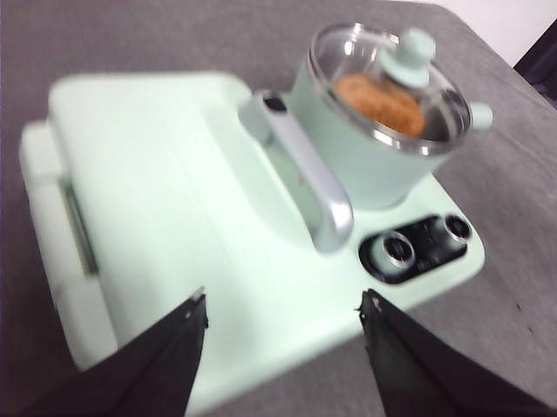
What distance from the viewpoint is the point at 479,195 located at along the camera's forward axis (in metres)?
0.554

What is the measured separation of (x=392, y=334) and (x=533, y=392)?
40.0 centimetres

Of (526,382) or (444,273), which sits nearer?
(444,273)

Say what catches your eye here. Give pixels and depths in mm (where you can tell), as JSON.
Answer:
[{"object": "orange-brown potato", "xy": [379, 103], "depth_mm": 339}, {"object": "steamer", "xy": [348, 152], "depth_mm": 316}, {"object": "lid", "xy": [435, 114]}]

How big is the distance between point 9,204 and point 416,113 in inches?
13.78

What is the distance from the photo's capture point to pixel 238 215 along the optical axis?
0.281 meters

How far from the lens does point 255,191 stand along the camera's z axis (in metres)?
0.300

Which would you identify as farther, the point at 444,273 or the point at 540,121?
the point at 540,121

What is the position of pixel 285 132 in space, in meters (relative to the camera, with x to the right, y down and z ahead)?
(0.001, -0.057, 0.295)

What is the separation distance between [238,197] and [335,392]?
178mm

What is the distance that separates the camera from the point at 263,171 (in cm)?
31.6

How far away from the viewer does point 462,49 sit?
83.6cm

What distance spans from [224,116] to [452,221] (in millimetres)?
234

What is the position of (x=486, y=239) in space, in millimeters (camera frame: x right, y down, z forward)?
(254, 39, 503)

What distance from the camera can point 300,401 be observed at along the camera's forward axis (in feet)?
1.015

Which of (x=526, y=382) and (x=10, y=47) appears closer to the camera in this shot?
(x=526, y=382)

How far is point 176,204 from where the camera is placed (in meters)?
0.269

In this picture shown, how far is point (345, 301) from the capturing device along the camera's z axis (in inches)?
10.60
